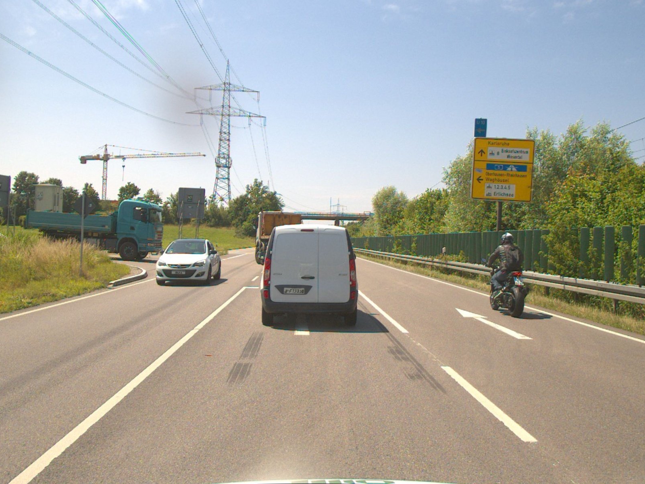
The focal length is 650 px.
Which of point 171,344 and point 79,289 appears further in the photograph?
point 79,289

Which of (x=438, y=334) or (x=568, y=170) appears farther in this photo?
(x=568, y=170)

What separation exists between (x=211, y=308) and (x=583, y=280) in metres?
8.71

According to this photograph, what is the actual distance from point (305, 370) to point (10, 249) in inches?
573

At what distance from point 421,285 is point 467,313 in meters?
8.69

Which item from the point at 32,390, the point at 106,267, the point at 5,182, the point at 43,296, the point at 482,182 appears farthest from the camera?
the point at 5,182

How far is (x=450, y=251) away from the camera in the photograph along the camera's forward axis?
30336 millimetres

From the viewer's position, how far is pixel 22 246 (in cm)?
2254

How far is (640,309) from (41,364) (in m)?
11.6

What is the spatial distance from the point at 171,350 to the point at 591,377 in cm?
531

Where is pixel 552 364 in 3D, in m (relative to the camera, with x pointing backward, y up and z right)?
(-8.41, -1.49, 2.94)

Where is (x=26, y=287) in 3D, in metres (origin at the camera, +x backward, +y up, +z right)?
(-17.82, -1.20, -8.17)

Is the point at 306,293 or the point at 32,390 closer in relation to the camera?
the point at 32,390

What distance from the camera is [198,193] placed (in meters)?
56.8

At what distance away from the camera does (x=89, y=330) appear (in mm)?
10735

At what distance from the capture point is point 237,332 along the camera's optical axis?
35.2ft

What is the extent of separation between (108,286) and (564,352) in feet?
47.5

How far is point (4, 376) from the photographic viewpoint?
7.05 m

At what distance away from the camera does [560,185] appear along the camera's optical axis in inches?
1045

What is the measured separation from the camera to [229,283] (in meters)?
22.5

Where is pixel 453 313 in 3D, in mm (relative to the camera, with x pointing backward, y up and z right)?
(-14143, -1464, 2837)

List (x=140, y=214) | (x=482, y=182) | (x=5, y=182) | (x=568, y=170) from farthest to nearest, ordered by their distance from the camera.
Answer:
(x=140, y=214), (x=5, y=182), (x=482, y=182), (x=568, y=170)

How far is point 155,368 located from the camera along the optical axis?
7623 millimetres
